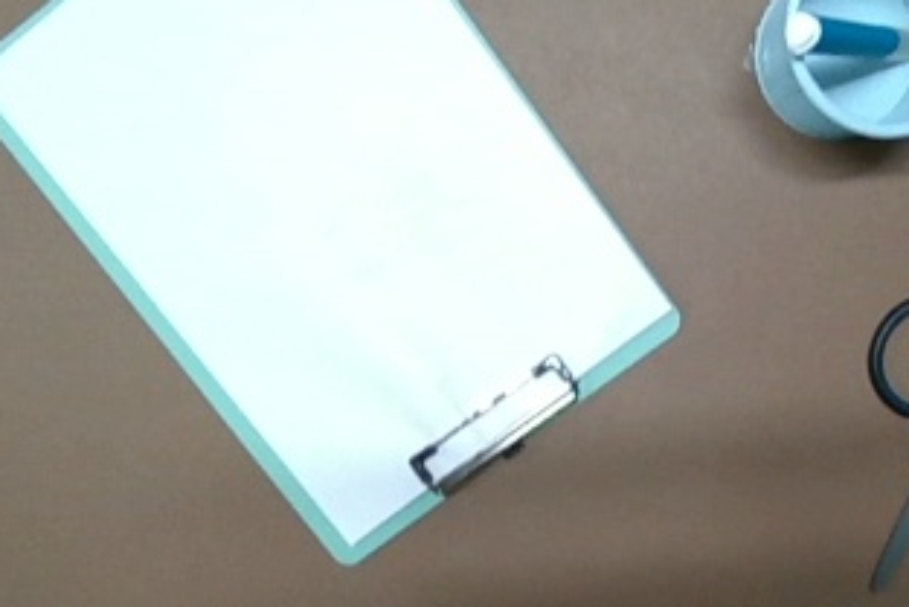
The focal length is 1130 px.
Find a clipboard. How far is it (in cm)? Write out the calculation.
Position in the image: (259, 106)
Opposite edges: (144, 318), (498, 59)
Apparent size = √((498 - 144)² + (318 - 59)²) = 439 px
True size ≈ 22.2 cm
Depth = focal length · true size / apparent size = 1130 · 22.2 / 439 = 57.1 cm
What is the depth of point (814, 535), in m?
0.599
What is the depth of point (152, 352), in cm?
57.5
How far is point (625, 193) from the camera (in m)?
0.565
